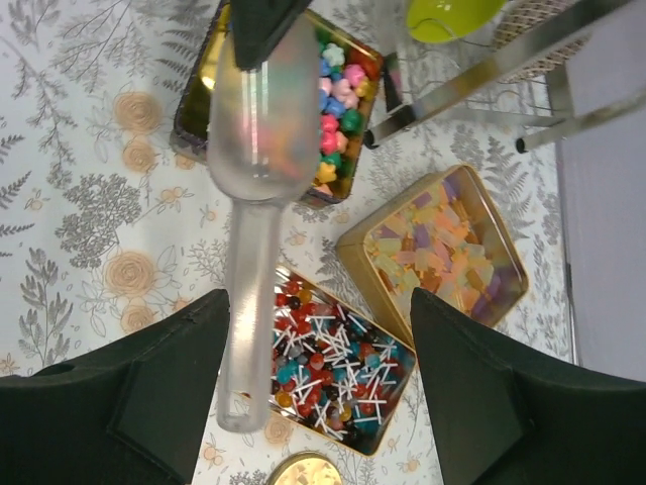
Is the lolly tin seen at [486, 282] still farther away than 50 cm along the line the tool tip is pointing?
No

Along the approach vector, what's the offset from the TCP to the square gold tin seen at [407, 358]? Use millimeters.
99 mm

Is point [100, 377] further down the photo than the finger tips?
Yes

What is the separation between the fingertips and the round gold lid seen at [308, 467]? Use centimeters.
31.6 cm

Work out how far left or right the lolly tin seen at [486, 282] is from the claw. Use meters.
Right 0.209 m

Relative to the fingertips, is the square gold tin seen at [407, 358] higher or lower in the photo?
Lower

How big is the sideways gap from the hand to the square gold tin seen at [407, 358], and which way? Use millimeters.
Right 90 mm

